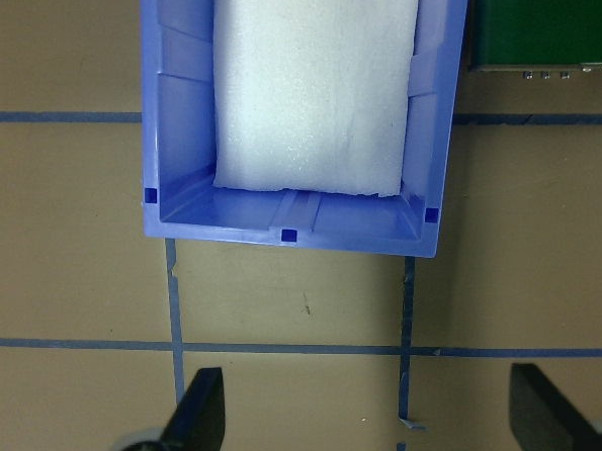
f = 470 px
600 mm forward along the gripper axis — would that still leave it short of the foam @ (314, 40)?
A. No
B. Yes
A. No
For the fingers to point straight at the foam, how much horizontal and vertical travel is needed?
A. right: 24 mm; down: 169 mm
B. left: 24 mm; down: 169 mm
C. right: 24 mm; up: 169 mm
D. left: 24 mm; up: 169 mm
D. left: 24 mm; up: 169 mm
